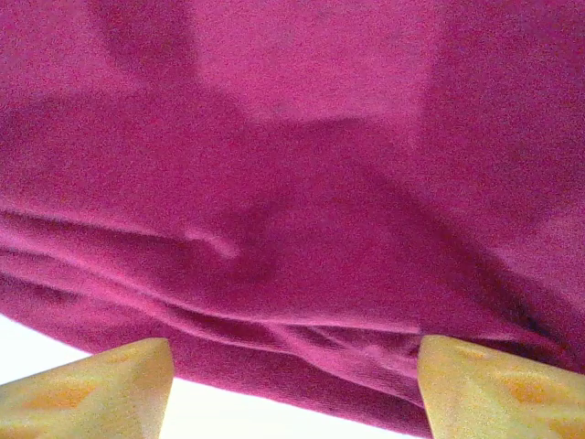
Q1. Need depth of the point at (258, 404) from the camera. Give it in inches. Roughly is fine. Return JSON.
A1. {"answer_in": 6}

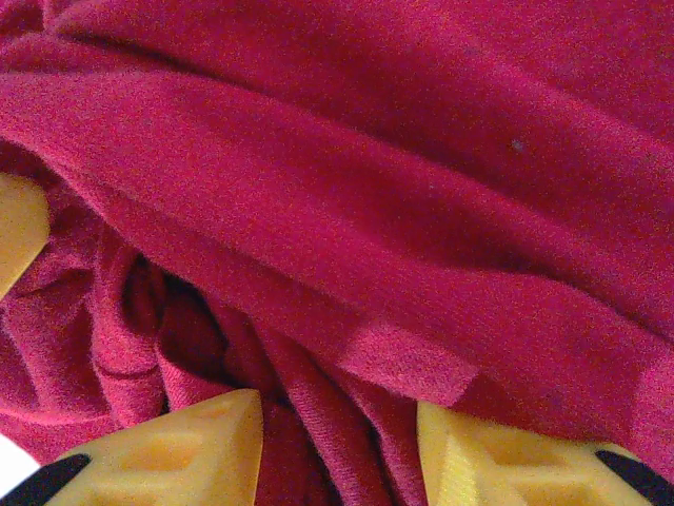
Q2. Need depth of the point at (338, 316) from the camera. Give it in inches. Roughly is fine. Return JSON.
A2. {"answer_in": 3}

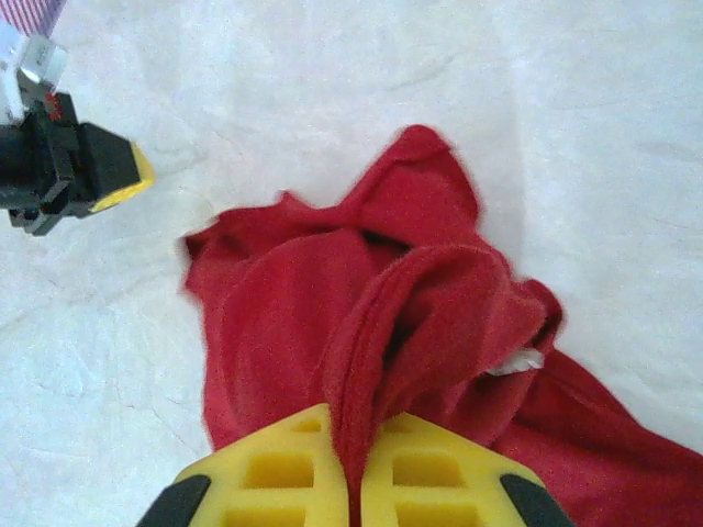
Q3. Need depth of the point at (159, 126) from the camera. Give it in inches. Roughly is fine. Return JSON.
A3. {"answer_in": 17}

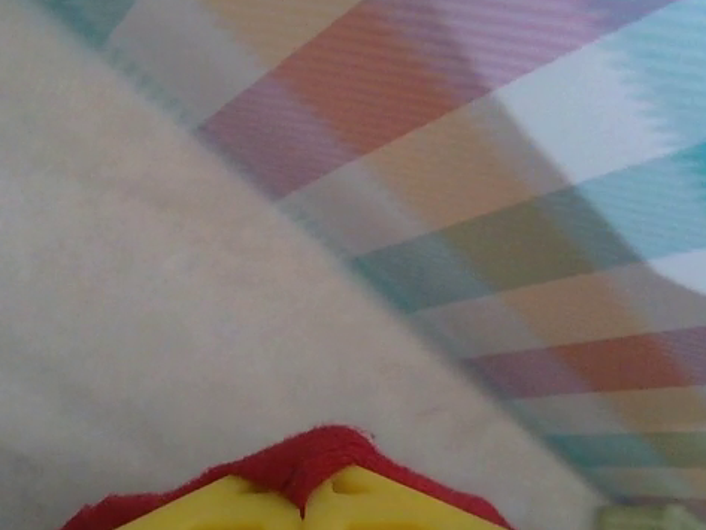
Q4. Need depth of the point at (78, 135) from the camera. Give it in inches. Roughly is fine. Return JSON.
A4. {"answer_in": 14}

